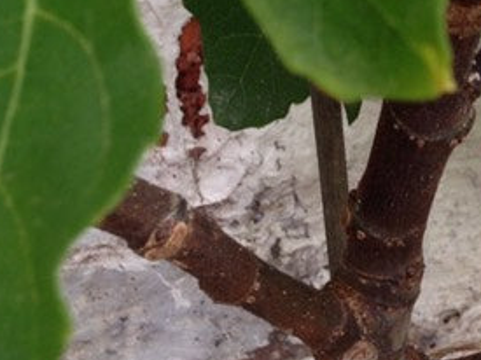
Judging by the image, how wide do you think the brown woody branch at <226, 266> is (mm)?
11 mm.
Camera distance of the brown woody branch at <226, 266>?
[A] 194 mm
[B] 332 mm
B
